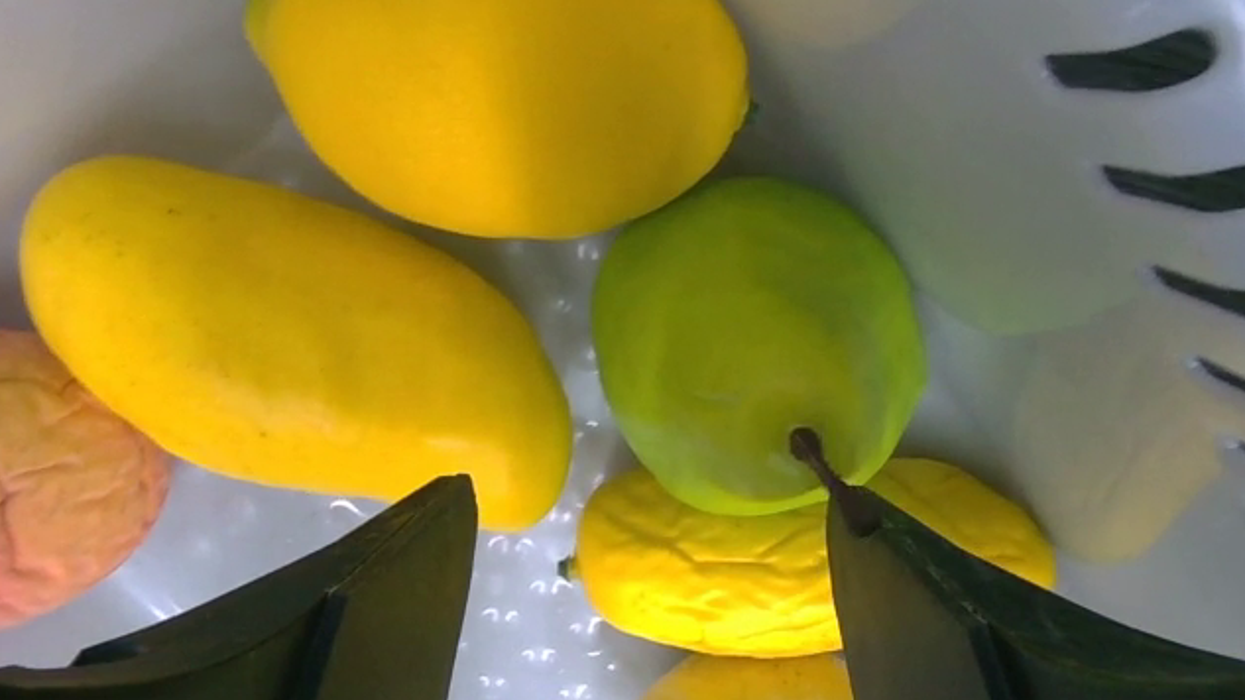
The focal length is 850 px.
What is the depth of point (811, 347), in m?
0.14
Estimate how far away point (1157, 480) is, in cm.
12.8
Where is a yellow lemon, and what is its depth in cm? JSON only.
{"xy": [498, 61], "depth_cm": 13.4}
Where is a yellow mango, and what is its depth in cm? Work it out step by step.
Position in the image: (282, 339)
Opposite edges: (22, 279), (567, 403)
Span in pixels = √((567 - 22)² + (403 - 279)²) = 559 px
Physical span ≈ 11.0 cm
Distance from the camera = focal length · physical span / span in pixels = 850 · 11.0 / 559 = 16.7 cm
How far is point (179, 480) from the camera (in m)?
0.23
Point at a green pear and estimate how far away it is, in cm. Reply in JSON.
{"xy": [754, 339], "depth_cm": 14.2}
